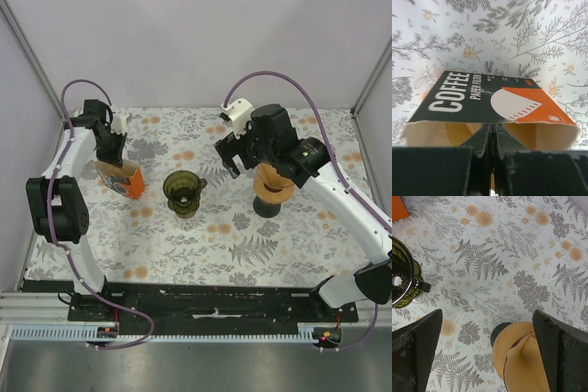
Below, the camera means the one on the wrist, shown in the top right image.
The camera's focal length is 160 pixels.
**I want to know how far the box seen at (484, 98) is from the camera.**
Approximately 0.159 metres.

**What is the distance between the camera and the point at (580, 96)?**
Approximately 0.258 metres.

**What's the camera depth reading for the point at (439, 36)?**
Approximately 0.211 metres.

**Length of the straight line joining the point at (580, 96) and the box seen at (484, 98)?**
Approximately 0.184 metres.

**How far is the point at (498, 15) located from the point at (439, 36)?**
Approximately 0.081 metres.

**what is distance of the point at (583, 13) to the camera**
Approximately 0.206 metres.

